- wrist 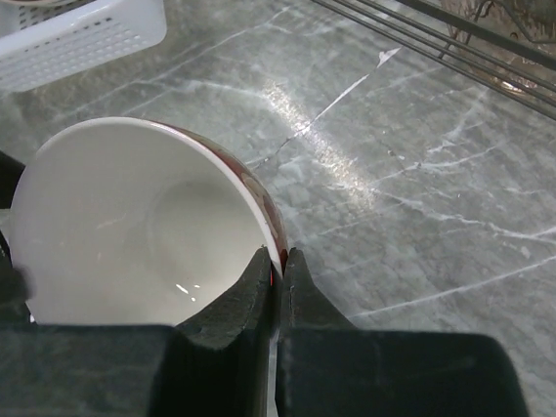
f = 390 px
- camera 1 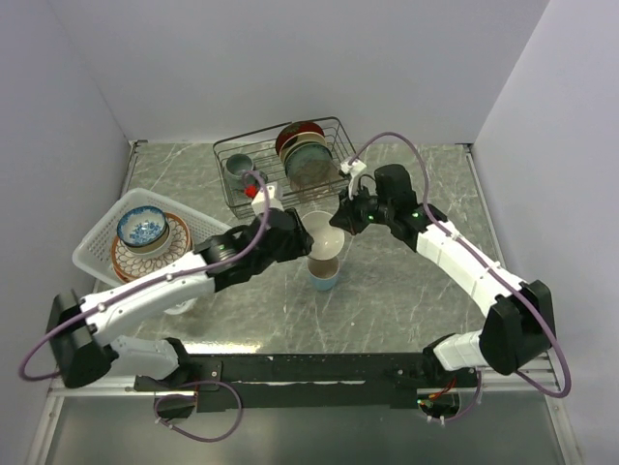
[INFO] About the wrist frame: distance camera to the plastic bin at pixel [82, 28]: 32.8 cm
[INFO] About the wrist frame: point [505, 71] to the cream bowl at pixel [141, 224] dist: 30.2 cm
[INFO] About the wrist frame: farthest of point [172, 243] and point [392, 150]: Point [392, 150]
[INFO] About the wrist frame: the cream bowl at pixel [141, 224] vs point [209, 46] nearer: The cream bowl at pixel [141, 224]
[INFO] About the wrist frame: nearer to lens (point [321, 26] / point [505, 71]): Point [505, 71]
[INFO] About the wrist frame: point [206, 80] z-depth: 38.5 cm
